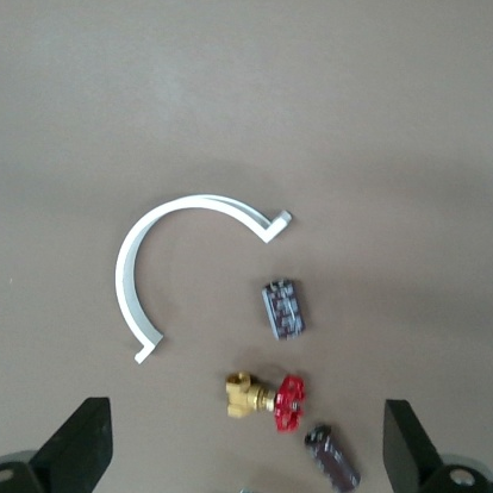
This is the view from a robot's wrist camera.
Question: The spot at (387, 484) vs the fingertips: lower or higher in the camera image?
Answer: Lower

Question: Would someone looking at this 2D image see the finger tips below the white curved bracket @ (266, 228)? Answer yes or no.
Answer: Yes

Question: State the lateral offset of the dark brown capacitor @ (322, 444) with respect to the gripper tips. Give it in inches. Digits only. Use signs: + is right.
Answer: +2.1

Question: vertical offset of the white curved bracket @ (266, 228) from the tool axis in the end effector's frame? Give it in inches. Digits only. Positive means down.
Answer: -2.4

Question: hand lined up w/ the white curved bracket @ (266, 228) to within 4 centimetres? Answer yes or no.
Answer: No

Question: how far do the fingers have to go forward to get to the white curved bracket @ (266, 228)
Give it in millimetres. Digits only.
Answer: 240

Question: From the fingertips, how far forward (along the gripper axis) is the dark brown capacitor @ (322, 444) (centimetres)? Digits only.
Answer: 26.0

